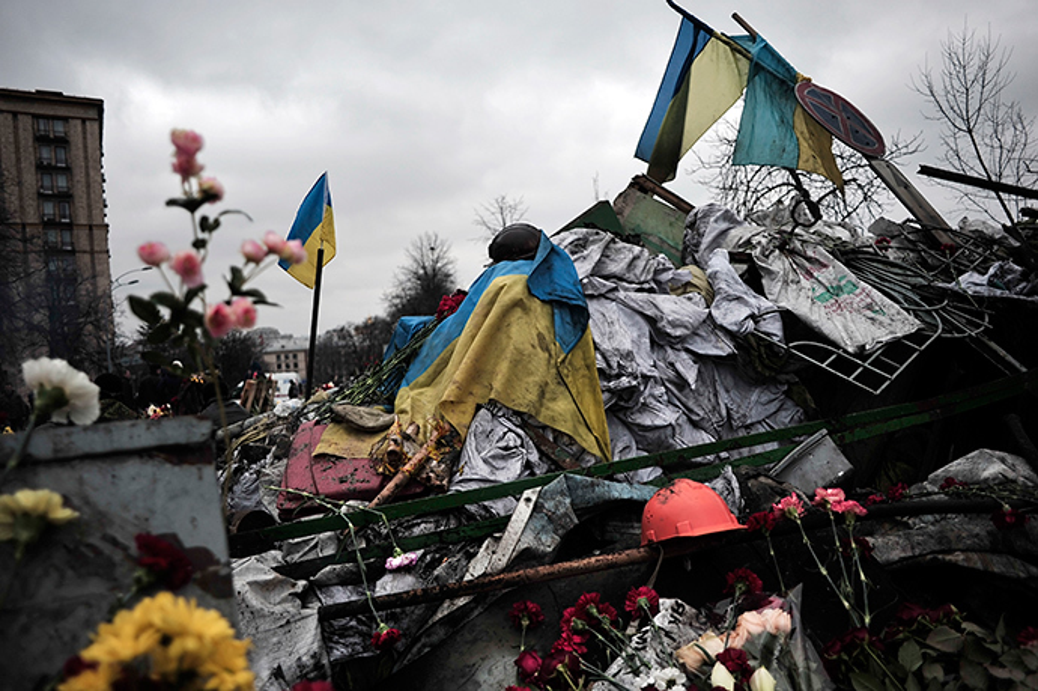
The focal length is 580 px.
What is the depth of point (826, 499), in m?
2.146
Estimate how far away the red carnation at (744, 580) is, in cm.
209.4
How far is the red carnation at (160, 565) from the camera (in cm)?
102.1
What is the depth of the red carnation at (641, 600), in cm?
213.5
